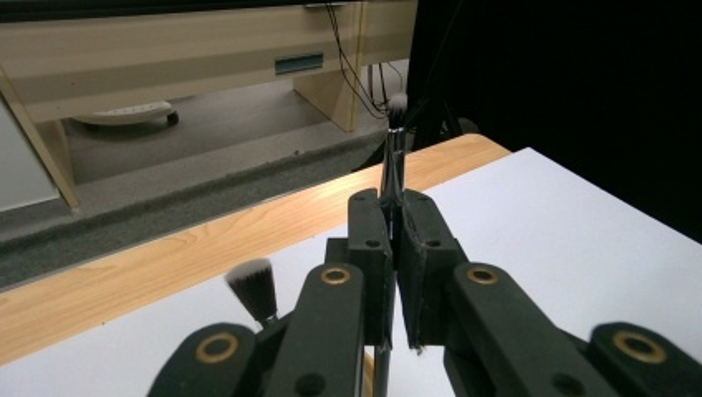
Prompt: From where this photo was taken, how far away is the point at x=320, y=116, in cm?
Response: 189.4

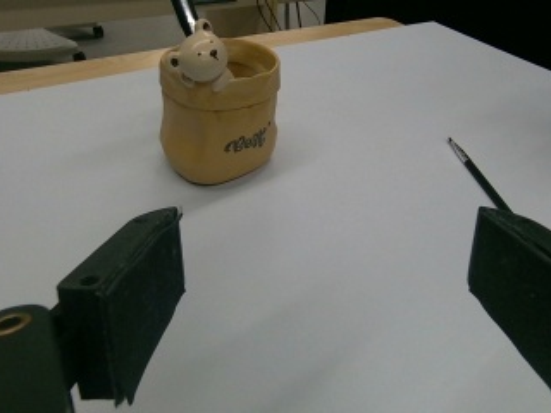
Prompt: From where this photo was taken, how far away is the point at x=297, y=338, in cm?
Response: 19.0

